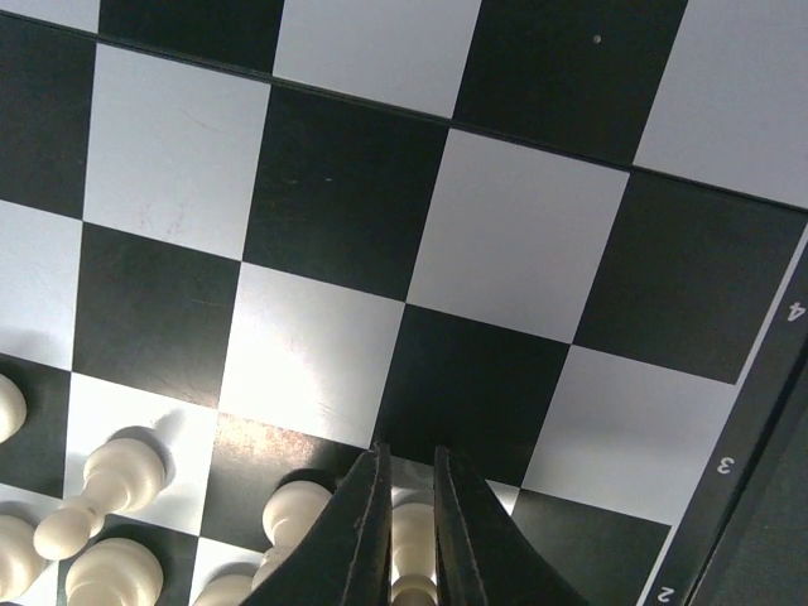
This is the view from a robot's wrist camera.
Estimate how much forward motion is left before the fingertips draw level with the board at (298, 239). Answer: 0.014 m
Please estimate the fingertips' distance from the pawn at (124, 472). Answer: 0.057 m
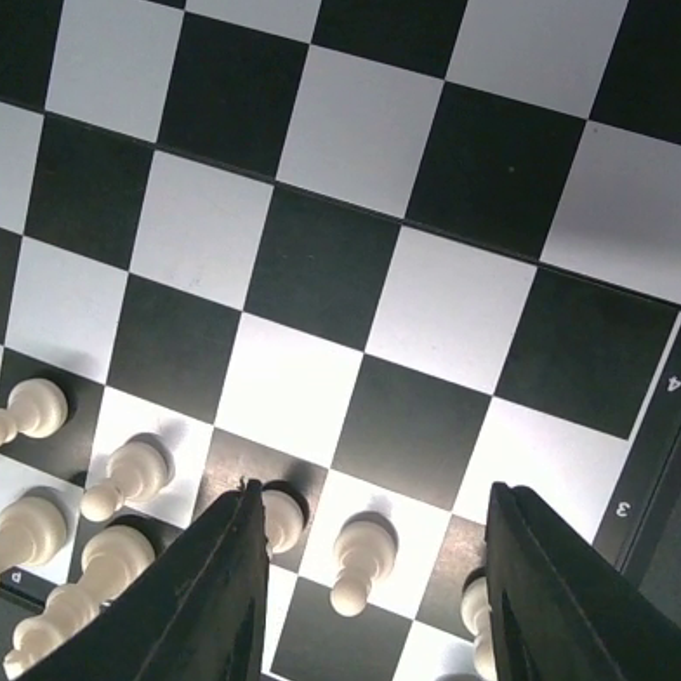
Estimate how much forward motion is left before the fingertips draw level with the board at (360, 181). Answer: 0.078 m
